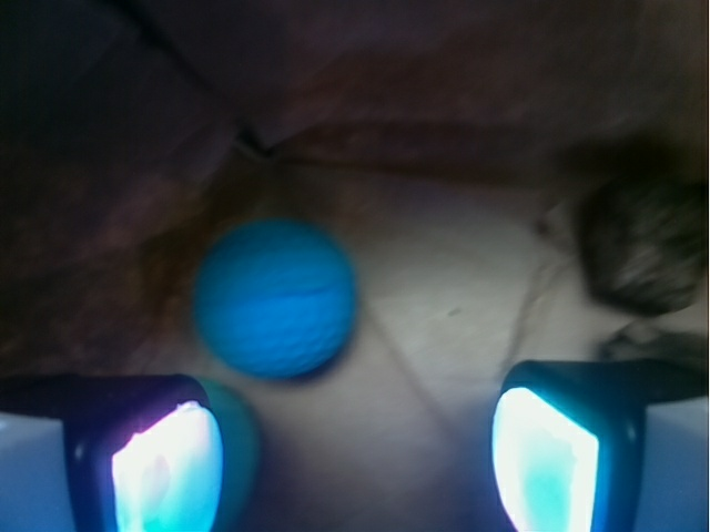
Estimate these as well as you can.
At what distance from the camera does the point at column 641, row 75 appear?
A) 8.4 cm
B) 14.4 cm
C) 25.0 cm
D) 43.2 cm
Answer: A) 8.4 cm
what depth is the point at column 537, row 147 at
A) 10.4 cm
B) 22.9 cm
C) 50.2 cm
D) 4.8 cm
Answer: A) 10.4 cm
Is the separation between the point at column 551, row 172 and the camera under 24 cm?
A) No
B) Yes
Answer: B) Yes
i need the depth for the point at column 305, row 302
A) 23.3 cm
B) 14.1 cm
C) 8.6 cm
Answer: C) 8.6 cm
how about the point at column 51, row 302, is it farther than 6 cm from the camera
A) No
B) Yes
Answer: B) Yes
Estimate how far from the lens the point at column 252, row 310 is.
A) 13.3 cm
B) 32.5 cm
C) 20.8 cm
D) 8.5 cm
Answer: D) 8.5 cm
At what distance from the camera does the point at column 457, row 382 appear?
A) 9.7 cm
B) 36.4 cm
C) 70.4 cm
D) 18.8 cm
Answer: A) 9.7 cm
